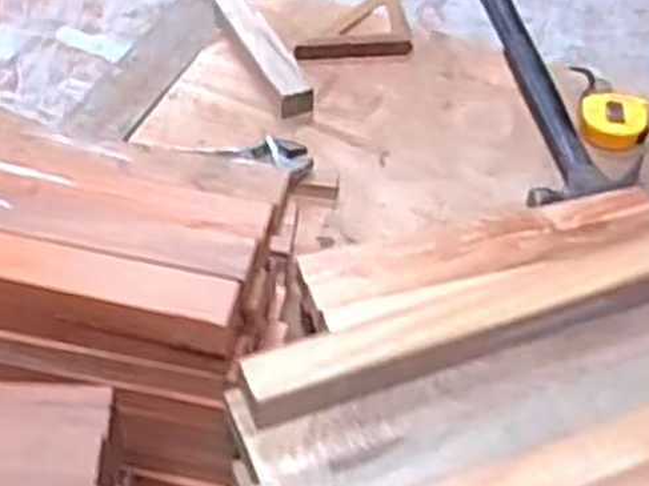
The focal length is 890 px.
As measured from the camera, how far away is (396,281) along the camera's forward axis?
747 millimetres

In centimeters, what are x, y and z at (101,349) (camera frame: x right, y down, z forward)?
(-13.0, 6.2, 51.0)

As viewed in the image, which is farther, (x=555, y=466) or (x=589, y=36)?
(x=589, y=36)

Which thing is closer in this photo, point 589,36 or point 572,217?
point 572,217

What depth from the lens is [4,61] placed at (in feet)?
6.94

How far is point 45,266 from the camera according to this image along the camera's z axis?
0.49 metres

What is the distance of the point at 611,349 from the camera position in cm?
53.8

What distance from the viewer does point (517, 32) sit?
1081 millimetres

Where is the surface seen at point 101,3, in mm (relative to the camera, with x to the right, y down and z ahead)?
(-574, -618, 2256)

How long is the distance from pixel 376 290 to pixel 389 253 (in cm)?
5.2

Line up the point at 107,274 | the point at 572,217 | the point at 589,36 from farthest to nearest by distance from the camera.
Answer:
the point at 589,36 → the point at 572,217 → the point at 107,274

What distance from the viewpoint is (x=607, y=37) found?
2.28 meters

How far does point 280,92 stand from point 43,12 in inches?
58.45

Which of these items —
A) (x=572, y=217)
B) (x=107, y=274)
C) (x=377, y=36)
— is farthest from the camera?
(x=377, y=36)

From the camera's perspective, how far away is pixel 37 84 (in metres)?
2.05

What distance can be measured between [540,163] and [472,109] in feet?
0.34

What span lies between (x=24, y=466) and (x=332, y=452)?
164mm

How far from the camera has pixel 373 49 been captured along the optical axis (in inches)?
42.41

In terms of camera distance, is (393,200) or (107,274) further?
(393,200)

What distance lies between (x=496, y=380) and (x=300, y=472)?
0.13 meters

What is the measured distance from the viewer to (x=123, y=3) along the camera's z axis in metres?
2.27

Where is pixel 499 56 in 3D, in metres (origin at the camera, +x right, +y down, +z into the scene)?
(0.201, -0.218, 1.062)

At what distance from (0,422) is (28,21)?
196.0cm
